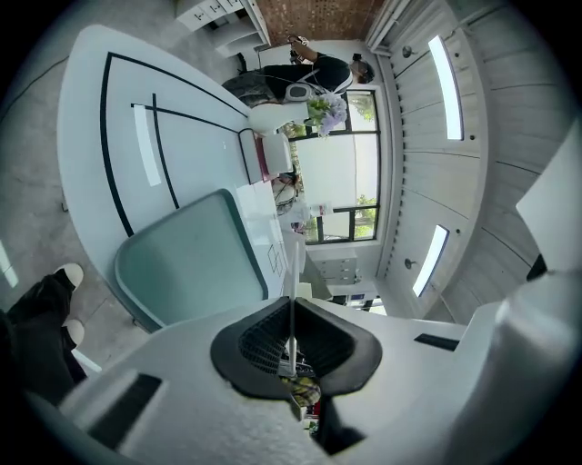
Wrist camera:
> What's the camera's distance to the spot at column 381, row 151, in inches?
94.8 in
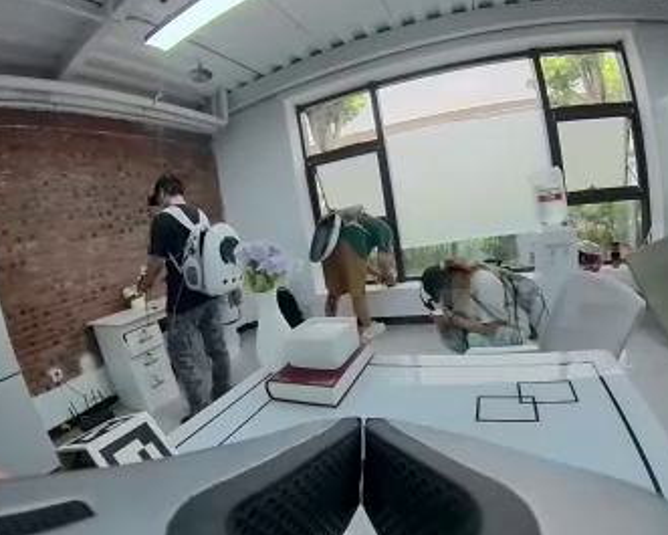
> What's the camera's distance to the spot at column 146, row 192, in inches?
112.4 in
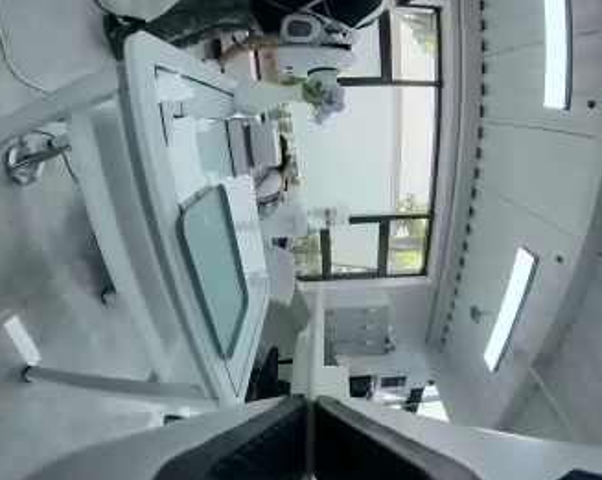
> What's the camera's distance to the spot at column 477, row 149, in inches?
111.8 in
